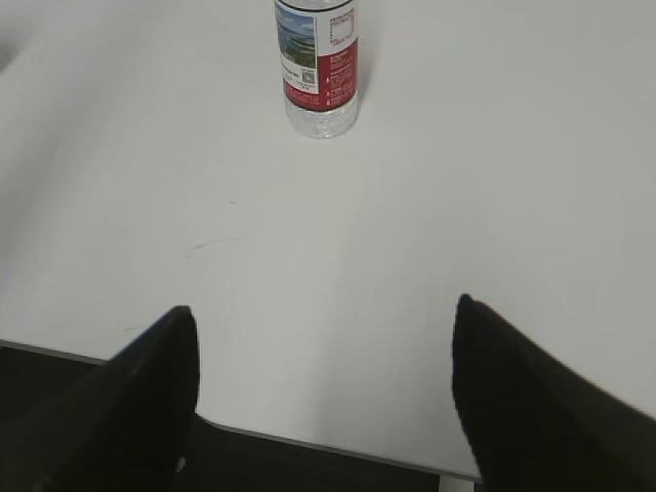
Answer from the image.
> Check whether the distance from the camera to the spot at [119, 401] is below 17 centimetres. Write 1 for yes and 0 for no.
1
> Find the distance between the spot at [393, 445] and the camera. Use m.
0.305 metres
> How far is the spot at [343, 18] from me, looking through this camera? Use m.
0.350 metres
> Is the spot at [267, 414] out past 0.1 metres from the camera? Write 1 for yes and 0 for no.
1
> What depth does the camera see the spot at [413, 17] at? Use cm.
53.9 centimetres
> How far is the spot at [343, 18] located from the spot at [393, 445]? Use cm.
28.1 centimetres
